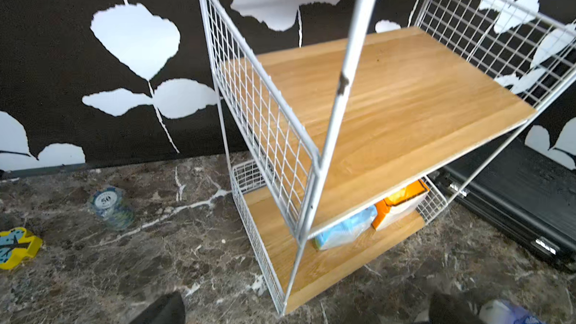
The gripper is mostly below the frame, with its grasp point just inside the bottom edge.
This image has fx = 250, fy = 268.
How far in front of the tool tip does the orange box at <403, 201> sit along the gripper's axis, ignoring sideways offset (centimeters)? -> 25.2
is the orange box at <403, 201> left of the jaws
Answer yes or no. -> no
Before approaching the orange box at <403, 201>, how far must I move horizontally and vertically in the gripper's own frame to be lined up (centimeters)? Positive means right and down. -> [14.2, 12.7]
